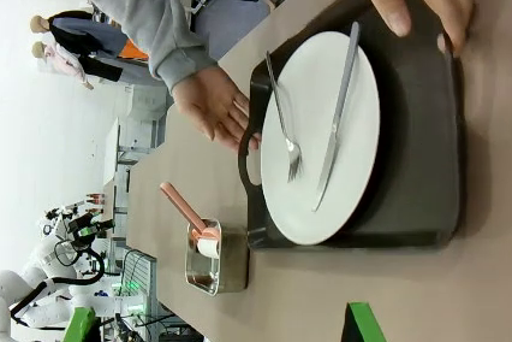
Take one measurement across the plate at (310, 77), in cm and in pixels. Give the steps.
True size ≈ 25.6 cm
Opposite edges: (305, 243), (335, 32)
Size in pixels = √((335 − 305)² + (243 − 32)²) = 213 px
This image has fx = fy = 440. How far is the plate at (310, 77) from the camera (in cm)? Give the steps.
Distance from the camera = focal length × true size / size in pixels = 440 × 25.6 / 213 = 52.9 cm
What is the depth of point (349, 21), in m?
0.483
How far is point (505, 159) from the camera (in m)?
0.291
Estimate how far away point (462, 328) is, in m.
0.318
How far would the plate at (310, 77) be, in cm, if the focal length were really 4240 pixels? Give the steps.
Distance from the camera = focal length × true size / size in pixels = 4240 × 25.6 / 213 = 509.6 cm
